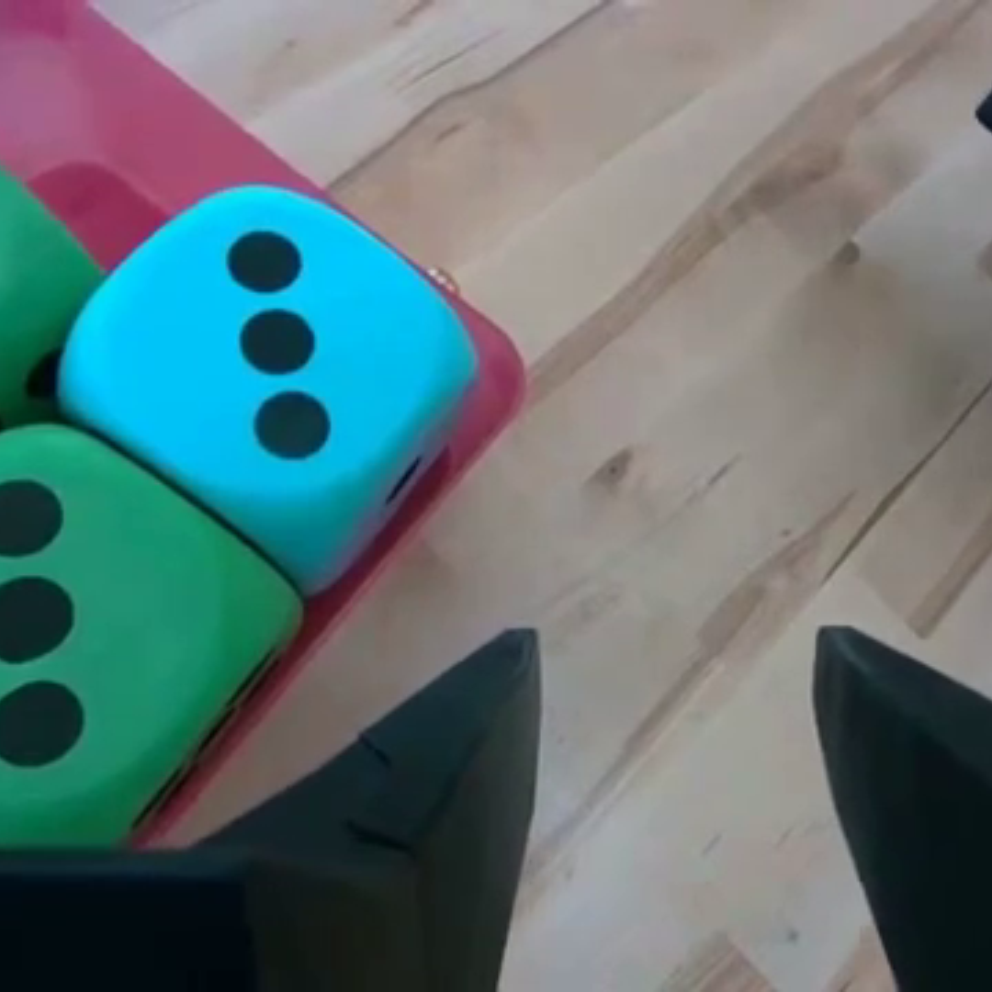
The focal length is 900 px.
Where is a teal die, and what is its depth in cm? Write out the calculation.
Location: (268, 359)
Edge pixels: (181, 489), (371, 235)
Apparent size = √((371 - 181)² + (489 - 235)²) = 317 px
True size ≈ 7.9 cm
Depth = focal length × true size / apparent size = 900 × 7.9 / 317 = 22.4 cm
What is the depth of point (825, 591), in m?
0.330
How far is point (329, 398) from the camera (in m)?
0.213
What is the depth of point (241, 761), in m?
0.261
